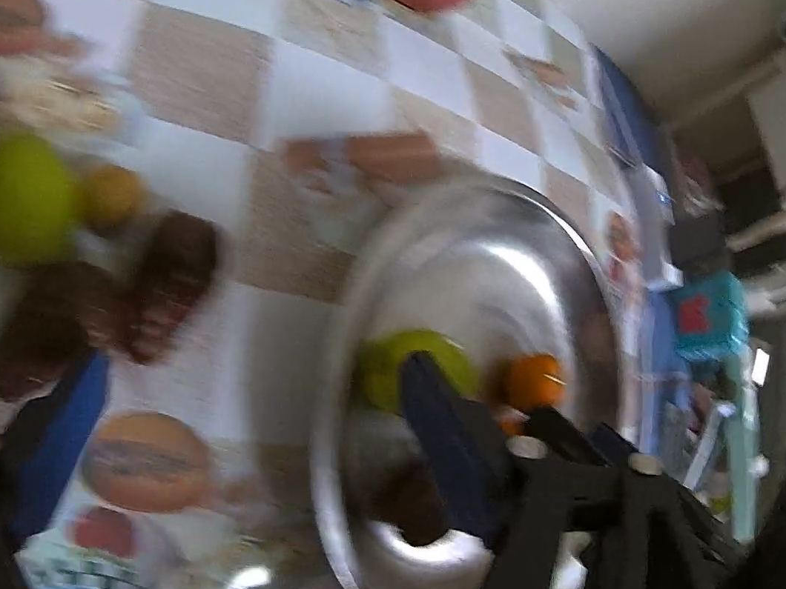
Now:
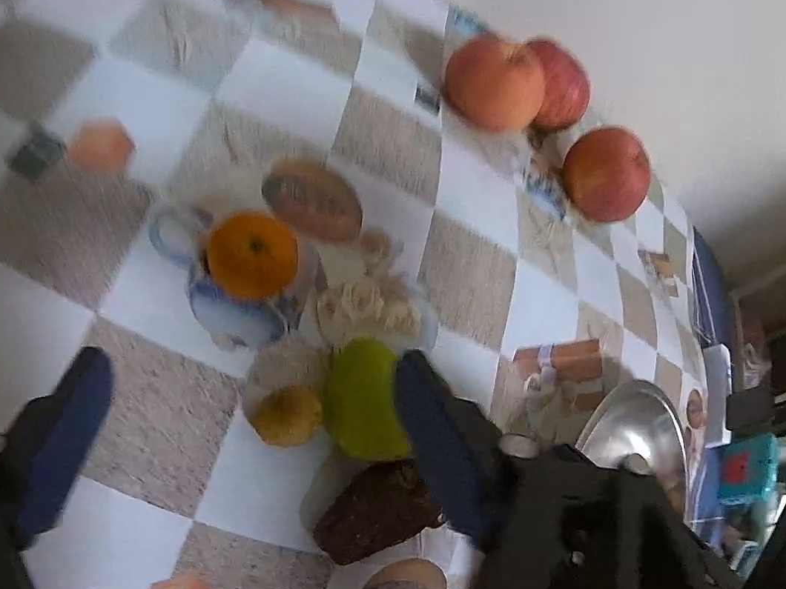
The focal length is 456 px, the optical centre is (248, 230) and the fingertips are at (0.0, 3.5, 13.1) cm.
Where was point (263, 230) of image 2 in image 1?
out of view
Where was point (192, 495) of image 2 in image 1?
out of view
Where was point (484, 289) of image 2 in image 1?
[221, 74]
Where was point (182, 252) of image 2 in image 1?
out of view
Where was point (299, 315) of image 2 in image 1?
out of view
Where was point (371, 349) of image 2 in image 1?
[23, 143]
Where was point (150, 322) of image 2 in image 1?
out of view
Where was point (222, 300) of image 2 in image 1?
out of view
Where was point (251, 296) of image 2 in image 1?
out of view
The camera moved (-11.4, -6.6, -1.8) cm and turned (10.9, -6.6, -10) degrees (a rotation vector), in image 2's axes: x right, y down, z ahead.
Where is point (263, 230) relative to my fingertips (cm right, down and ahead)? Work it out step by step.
Same point in image 1: out of view, so can't triangulate
Estimated depth: about 18.1 cm
Right of the camera = (x - centre x) * depth / focal length = (263 - 248) * 18.1 / 456 = 0.6 cm
Down from the camera = (y - centre y) * depth / focal length = (230 - 230) * 18.1 / 456 = 0.0 cm
From the fingertips = (right, down, depth) - fingertips = (0.6, 0.0, 18.1) - (0.0, 3.5, 13.1) = (0.6, -3.5, 5.0) cm
Between the fingers? no
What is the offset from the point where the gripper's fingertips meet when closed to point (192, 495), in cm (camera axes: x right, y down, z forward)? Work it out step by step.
Same point in image 1: out of view, so can't triangulate
Estimated depth: about 15.7 cm
Right of the camera: about -2.2 cm
Down from the camera: about 10.4 cm
From the fingertips = (right, down, depth) - fingertips = (-2.2, 10.4, 15.7) - (0.0, 3.5, 13.1) = (-2.2, 6.9, 2.6) cm
Between the fingers? no
